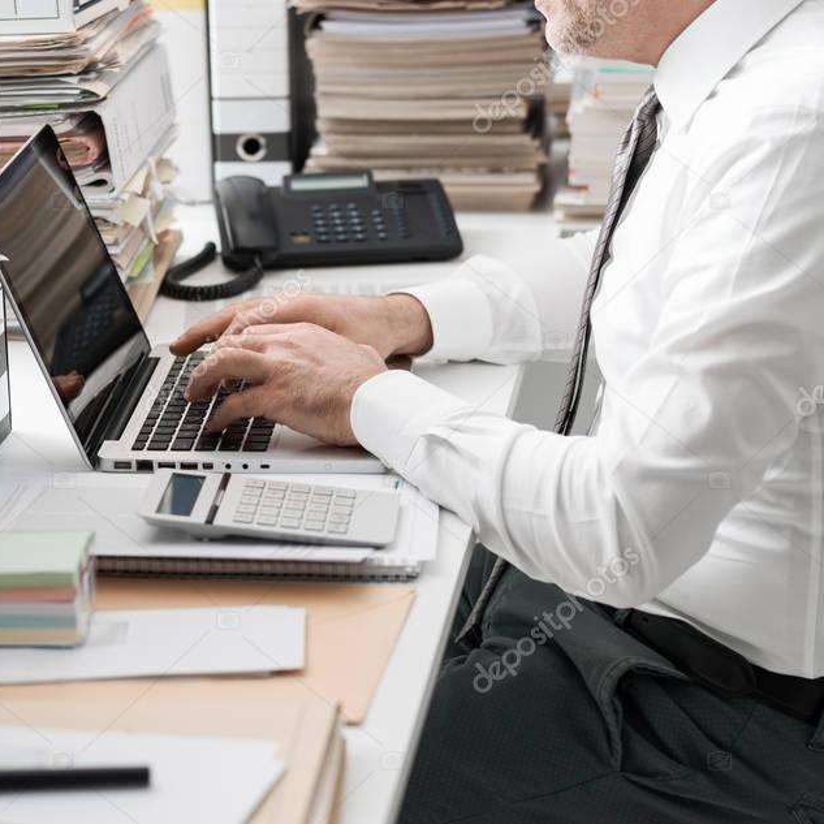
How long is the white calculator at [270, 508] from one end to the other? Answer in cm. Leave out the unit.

15.0

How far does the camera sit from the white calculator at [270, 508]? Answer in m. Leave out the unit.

1.350

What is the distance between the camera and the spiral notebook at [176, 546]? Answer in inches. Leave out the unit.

52.5

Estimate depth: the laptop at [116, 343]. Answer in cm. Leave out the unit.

159.1

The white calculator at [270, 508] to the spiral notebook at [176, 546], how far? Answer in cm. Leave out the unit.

6.3

